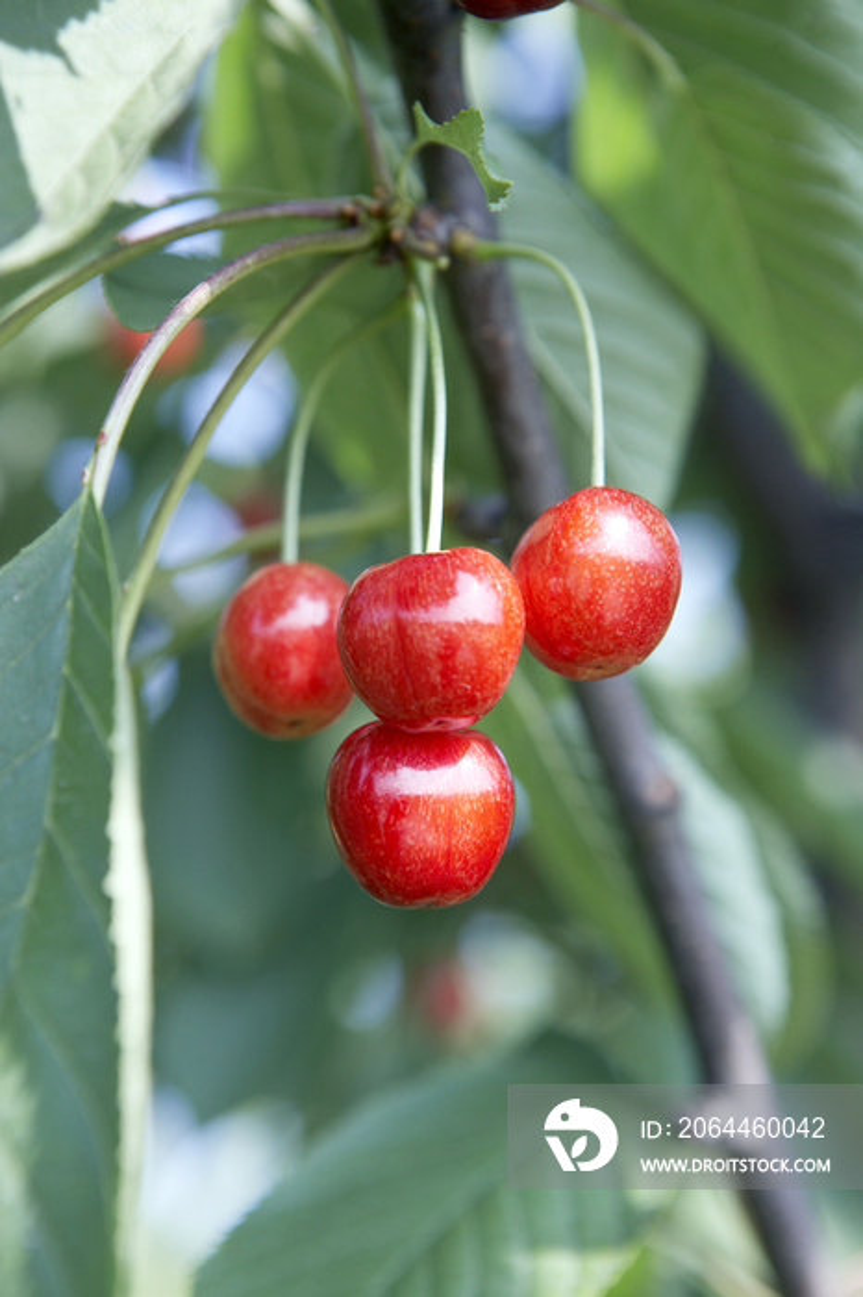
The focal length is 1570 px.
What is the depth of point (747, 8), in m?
0.25
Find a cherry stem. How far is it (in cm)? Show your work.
Position in the image: (204, 440)
Edge pixels: (119, 643), (341, 258)
Apparent size = sqrt((341 - 119)^2 + (643 - 258)^2) = 444 px
True size ≈ 5.5 cm
Distance from the camera = focal length * true size / apparent size = 1570 * 5.5 / 444 = 19.4 cm
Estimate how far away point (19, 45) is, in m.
0.17
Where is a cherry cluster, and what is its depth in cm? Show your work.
Position in the image: (443, 677)
Edge pixels: (328, 777), (665, 521)
Apparent size = sqrt((665 - 328)^2 + (777 - 521)^2) = 423 px
True size ≈ 4.9 cm
Distance from the camera = focal length * true size / apparent size = 1570 * 4.9 / 423 = 18.2 cm
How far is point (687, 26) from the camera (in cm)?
25.5
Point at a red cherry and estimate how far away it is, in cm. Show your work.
Position in the image: (597, 582)
Edge pixels: (576, 679), (617, 490)
Apparent size = sqrt((617 - 576)^2 + (679 - 490)^2) = 193 px
True size ≈ 2.2 cm
Distance from the camera = focal length * true size / apparent size = 1570 * 2.2 / 193 = 17.9 cm
